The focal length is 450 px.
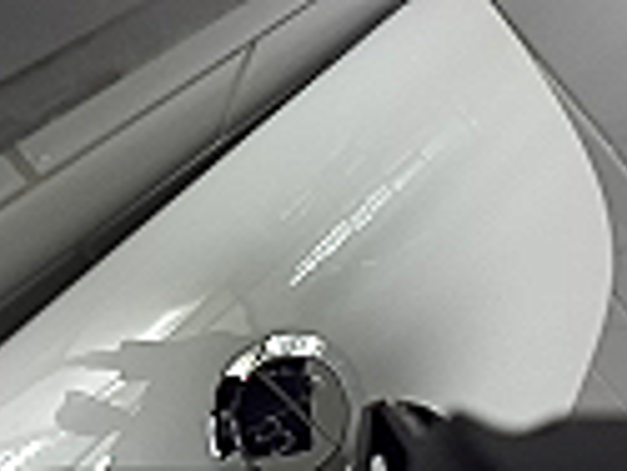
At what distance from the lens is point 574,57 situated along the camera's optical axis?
0.934 feet

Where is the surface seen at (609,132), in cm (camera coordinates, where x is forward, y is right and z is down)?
(29.6, 19.2, -6.7)

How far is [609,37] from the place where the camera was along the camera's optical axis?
265 mm

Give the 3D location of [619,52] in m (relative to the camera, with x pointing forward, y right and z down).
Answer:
(0.266, 0.177, -0.106)

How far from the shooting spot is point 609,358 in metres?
0.423

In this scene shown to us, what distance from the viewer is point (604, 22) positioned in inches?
10.36

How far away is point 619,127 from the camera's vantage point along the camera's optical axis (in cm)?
29.0

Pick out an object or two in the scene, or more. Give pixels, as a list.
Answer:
- flush button (278, 408)

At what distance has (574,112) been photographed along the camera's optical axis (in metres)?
0.304

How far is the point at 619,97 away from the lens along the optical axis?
280 mm

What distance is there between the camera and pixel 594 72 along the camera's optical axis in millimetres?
282

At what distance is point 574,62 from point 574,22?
0.079 feet
